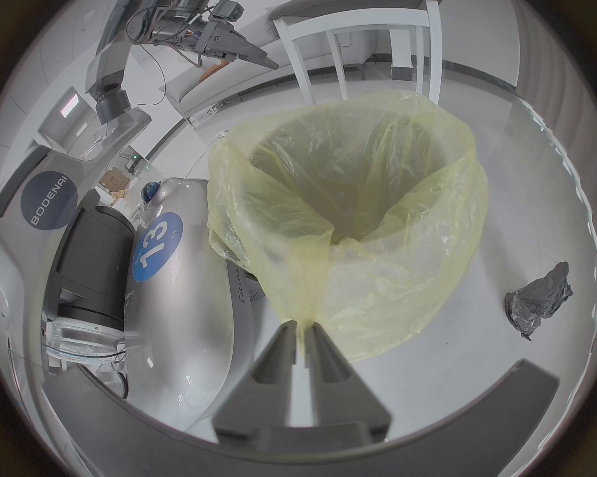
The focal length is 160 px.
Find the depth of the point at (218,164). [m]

Around 0.120 metres.

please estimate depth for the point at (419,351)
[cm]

Around 21.0 centimetres.

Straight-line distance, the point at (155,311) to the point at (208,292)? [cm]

Around 6.4 centimetres.

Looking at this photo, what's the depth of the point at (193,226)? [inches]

Around 6.9 inches.

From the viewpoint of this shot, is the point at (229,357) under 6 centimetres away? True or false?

False.

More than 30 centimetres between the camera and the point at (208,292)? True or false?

False.

